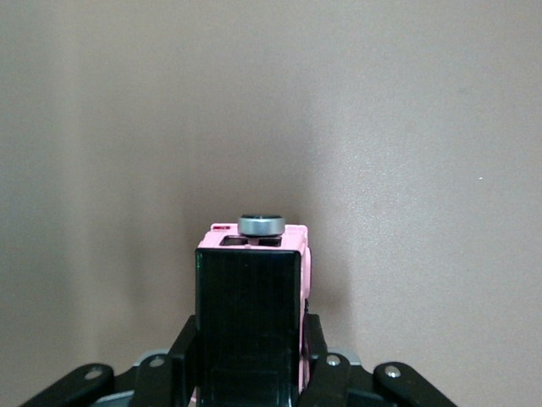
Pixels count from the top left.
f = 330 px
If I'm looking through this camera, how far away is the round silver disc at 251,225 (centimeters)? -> 13.2
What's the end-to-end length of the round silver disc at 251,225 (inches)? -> 0.8
